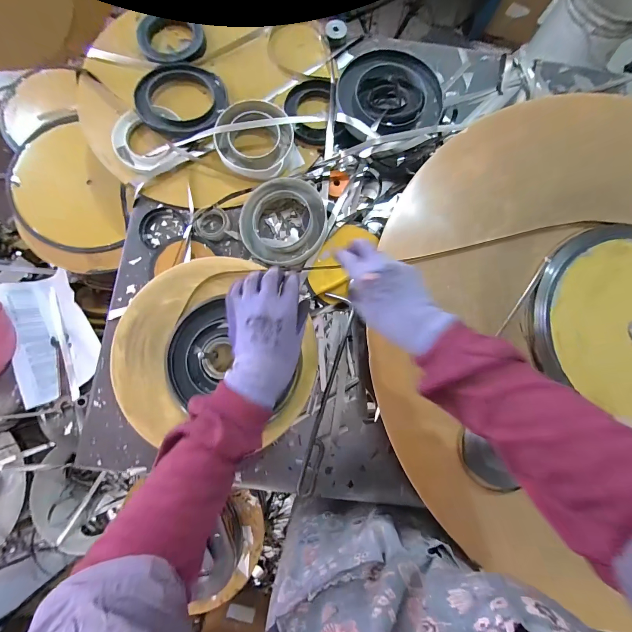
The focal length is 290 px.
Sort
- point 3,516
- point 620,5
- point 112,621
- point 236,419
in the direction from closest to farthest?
point 112,621 < point 236,419 < point 3,516 < point 620,5

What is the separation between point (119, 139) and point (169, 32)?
25.0 cm

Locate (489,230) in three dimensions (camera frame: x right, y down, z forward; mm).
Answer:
(278, -137, 466)

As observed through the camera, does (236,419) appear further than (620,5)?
No

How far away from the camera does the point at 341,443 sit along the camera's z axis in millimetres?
468

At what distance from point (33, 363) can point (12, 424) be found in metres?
0.274

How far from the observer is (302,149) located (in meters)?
0.537

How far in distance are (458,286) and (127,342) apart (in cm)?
50.1

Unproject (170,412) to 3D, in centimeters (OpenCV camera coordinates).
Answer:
(-21.0, 13.9, 42.0)

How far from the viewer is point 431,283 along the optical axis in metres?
0.454

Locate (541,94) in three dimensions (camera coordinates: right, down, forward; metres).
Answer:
(0.434, -0.426, 0.563)

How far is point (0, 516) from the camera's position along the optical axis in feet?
2.353

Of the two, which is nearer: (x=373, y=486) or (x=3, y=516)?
(x=373, y=486)

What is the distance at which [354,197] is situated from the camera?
52.4cm

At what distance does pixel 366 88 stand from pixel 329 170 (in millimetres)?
168

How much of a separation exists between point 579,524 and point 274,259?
1.535 ft

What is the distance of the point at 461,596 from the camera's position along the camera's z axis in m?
0.201

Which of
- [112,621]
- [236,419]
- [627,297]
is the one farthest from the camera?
[627,297]

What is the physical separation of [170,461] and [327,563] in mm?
286

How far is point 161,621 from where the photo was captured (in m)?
0.201

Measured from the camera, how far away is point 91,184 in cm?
62.5

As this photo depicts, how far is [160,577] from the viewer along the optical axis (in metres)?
0.227

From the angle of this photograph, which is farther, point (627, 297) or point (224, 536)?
point (224, 536)
